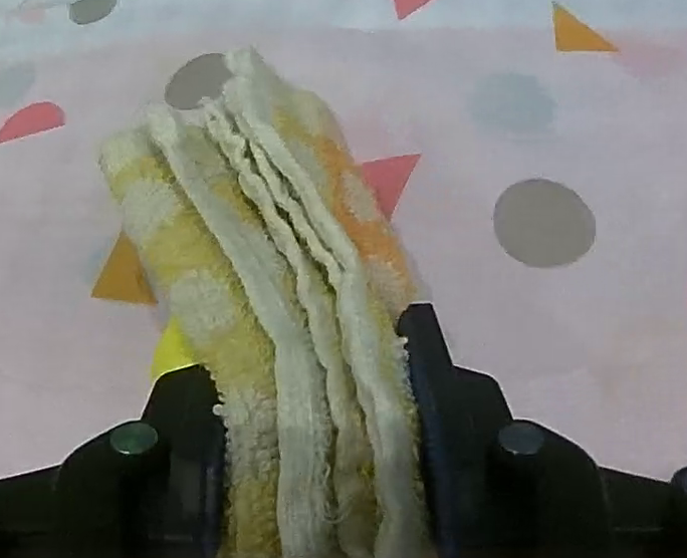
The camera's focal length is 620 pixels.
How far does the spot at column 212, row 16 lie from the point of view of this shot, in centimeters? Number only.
25.8
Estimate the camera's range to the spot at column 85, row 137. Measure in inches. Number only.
9.2
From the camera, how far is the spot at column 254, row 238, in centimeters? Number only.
12.5
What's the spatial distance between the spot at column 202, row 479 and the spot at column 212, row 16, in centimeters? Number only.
23.3
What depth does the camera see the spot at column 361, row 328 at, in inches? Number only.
4.2
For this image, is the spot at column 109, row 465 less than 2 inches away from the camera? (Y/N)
N
